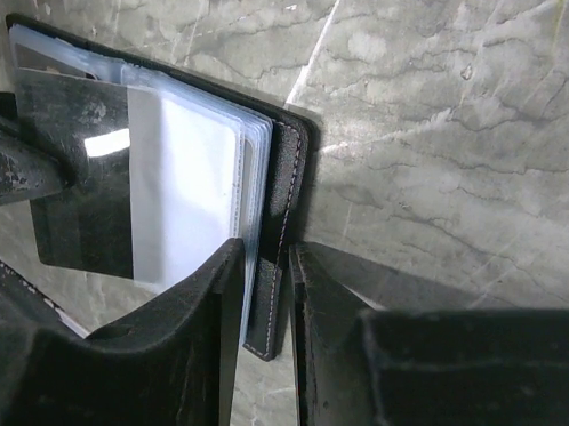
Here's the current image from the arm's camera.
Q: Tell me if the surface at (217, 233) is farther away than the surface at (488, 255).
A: yep
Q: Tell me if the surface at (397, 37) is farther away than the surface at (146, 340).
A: yep
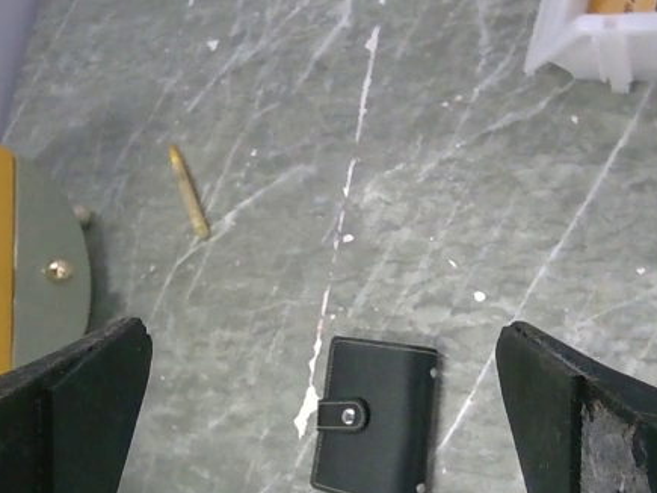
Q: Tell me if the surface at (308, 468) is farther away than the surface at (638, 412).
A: yep
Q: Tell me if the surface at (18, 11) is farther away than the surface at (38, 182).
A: yep
